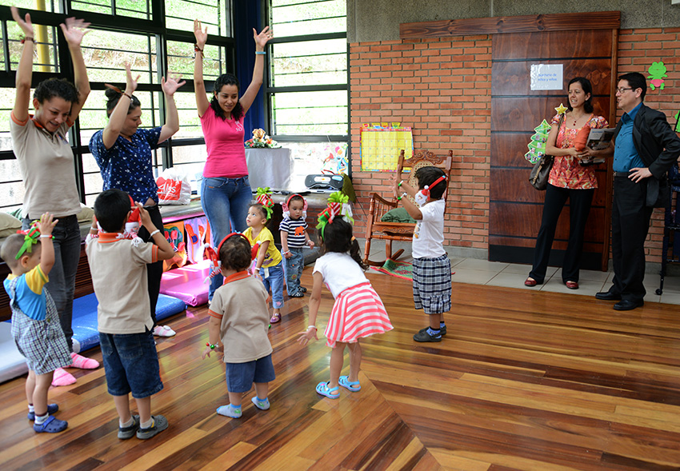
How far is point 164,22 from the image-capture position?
20.3 feet

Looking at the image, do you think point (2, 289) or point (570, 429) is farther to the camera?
point (2, 289)

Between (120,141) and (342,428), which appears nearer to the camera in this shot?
(342,428)

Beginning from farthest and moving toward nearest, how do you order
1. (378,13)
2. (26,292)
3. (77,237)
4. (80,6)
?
1. (378,13)
2. (80,6)
3. (77,237)
4. (26,292)

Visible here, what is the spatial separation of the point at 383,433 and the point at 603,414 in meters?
1.09

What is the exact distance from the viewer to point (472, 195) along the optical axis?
20.3ft

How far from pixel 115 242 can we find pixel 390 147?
13.9 feet

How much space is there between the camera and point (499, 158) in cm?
596

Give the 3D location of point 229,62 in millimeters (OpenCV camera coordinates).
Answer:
(-1319, -2057, 7238)

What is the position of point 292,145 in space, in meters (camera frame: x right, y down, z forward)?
(-0.57, -1.08, 7.32)

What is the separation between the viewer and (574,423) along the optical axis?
2.86 metres

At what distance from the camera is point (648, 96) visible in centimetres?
536

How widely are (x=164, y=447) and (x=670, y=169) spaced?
4.24 meters

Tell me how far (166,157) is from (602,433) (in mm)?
5124

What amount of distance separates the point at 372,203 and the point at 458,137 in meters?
1.12

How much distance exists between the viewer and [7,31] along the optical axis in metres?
4.75

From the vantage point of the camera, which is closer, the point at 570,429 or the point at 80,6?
the point at 570,429

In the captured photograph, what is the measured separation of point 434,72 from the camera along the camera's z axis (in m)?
6.17

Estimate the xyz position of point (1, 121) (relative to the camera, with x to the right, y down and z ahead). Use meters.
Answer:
(-2.69, -0.91, 4.83)

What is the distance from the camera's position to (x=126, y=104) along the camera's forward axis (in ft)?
10.7

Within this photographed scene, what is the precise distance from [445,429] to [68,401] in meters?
1.92

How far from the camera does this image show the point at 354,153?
6727 millimetres

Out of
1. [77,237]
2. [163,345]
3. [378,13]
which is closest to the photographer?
[77,237]
